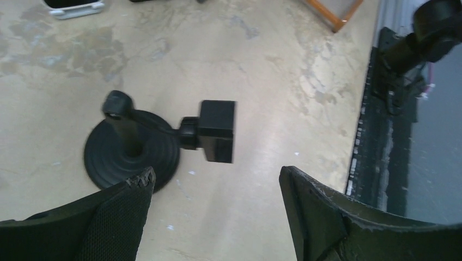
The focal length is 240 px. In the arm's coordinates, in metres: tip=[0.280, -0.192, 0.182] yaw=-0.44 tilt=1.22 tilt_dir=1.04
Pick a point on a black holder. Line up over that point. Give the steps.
Black holder: at (135, 142)
Going straight down, the gripper lands at: (193, 198)
Error right in the picture ≈ -0.071 m
Error up in the picture ≈ 0.048 m
Picture right, in the arm's axes = (cos(yaw), sin(yaw)) = (cos(-0.44), sin(-0.44)) = (0.905, -0.426)
Picture up, in the arm's axes = (-sin(yaw), cos(yaw)) = (0.426, 0.905)
Move = error right × picture right + error up × picture up = -0.071 × (0.905, -0.426) + 0.048 × (0.426, 0.905) = (-0.044, 0.074) m
Target = tip + move = (0.280, -0.192) + (-0.044, 0.074) = (0.236, -0.118) m
Length of the move = √((-0.044)² + 0.074²) = 0.086 m
Lined up already (within 0.02 m)? 0.086 ≥ 0.02, so no
